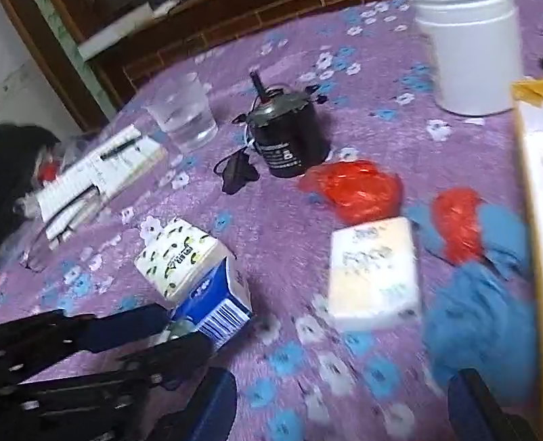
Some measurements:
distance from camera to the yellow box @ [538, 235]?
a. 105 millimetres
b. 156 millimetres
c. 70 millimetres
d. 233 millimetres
b. 156 millimetres
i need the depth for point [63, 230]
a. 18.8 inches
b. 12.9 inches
a. 18.8 inches
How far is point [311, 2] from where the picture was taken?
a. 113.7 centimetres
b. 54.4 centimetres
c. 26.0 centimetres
a. 113.7 centimetres
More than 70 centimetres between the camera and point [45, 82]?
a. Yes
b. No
a. Yes
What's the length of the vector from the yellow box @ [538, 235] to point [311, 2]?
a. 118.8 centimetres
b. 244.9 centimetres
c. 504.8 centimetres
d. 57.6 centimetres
a. 118.8 centimetres
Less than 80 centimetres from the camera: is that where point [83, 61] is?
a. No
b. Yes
a. No
